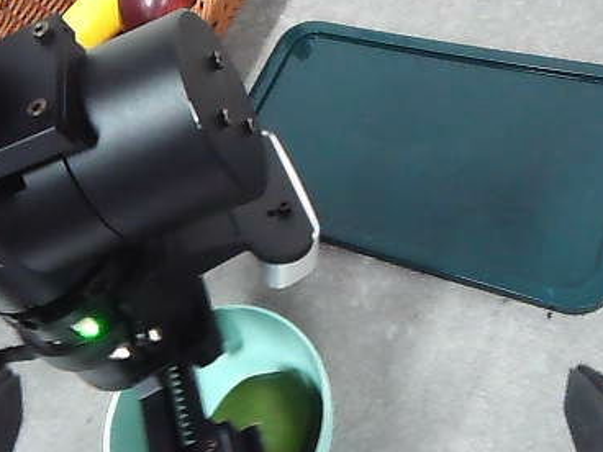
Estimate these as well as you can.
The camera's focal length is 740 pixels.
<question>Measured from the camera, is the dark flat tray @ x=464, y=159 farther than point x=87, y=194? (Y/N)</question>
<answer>Y</answer>
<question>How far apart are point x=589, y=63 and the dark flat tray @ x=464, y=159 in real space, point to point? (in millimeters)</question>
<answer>Approx. 98 millimeters</answer>
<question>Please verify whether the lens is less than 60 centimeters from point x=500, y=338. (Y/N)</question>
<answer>Y</answer>
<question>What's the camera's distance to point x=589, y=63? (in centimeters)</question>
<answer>Approx. 46.3 centimeters</answer>
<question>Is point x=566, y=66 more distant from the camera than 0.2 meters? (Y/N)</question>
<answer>Y</answer>
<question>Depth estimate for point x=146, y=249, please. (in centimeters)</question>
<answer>Approx. 27.4 centimeters</answer>
